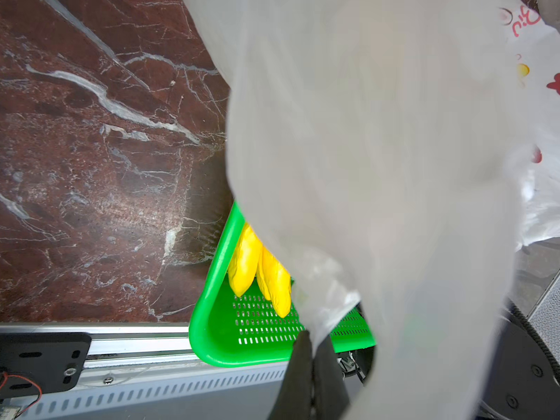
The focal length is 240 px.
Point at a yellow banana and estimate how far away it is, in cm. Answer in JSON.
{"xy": [276, 276], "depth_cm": 28.4}
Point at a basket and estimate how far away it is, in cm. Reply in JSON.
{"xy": [238, 333], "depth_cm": 29.6}
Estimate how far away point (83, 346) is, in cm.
26.8
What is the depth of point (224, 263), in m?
0.22
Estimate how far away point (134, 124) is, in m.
0.23
